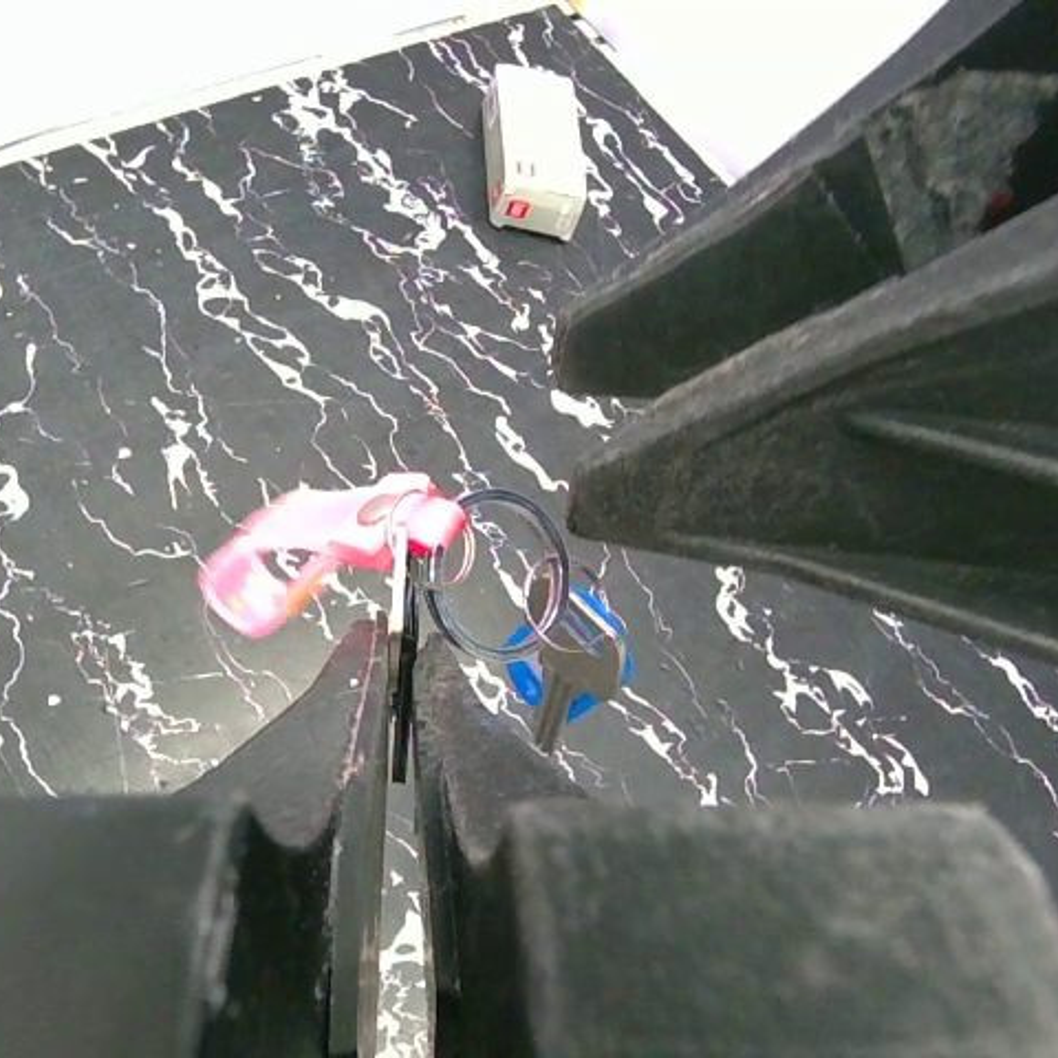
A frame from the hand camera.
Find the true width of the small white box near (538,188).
about 59 mm
